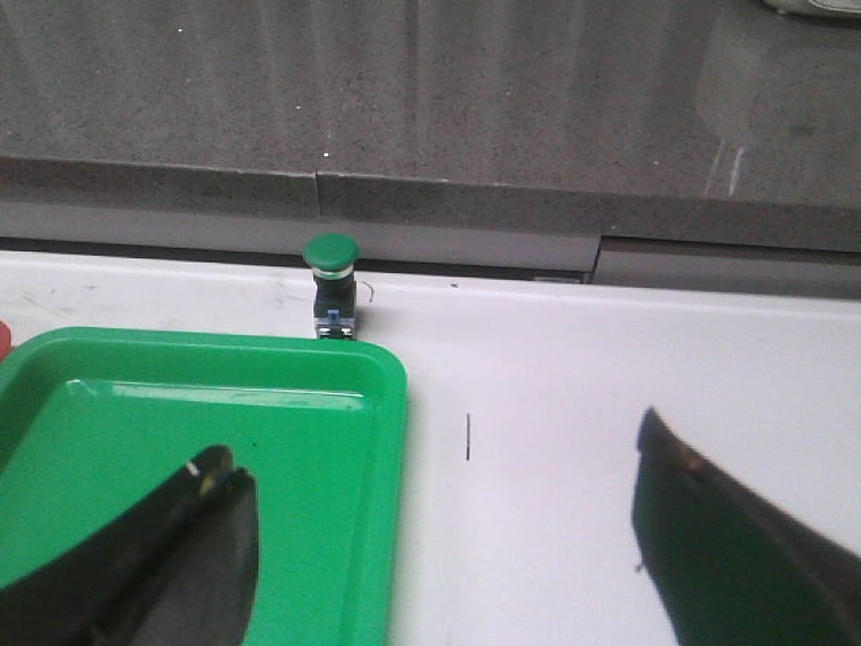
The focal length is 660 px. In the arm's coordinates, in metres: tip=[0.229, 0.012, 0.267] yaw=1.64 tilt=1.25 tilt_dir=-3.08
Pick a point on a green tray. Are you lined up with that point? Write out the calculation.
Green tray: pixel (392, 390)
Going straight down, the gripper lands: below the image
Error right in the image ≈ -0.027 m
Error up in the image ≈ 0.227 m
Image right, in the arm's axes = (cos(yaw), sin(yaw)) = (cos(1.64), sin(1.64)) = (-0.069, 0.998)
Image up, in the arm's axes = (-sin(yaw), cos(yaw)) = (-0.998, -0.069)
Move = error right × image right + error up × image up = -0.027 × (-0.069, 0.998) + 0.227 × (-0.998, -0.069) = (-0.225, -0.043) m
New position = tip + move = (0.229, 0.012) + (-0.225, -0.043) = (0.004, -0.031) m
Length of the move = √((-0.225)² + (-0.043)²) = 0.229 m
Lined up (within 0.02 m)? 0.229 ≥ 0.02, so no
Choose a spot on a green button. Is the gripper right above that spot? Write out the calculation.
Green button: pixel (332, 285)
Going straight down, the gripper lands: below the image
Error right in the image ≈ -0.070 m
Error up in the image ≈ 0.300 m
Image right, in the arm's axes = (cos(yaw), sin(yaw)) = (cos(1.64), sin(1.64)) = (-0.069, 0.998)
Image up, in the arm's axes = (-sin(yaw), cos(yaw)) = (-0.998, -0.069)
Move = error right × image right + error up × image up = -0.070 × (-0.069, 0.998) + 0.300 × (-0.998, -0.069) = (-0.295, -0.091) m
New position = tip + move = (0.229, 0.012) + (-0.295, -0.091) = (-0.066, -0.079) m
Length of the move = √((-0.295)² + (-0.091)²) = 0.309 m
Lined up (within 0.02 m)? 0.309 ≥ 0.02, so no
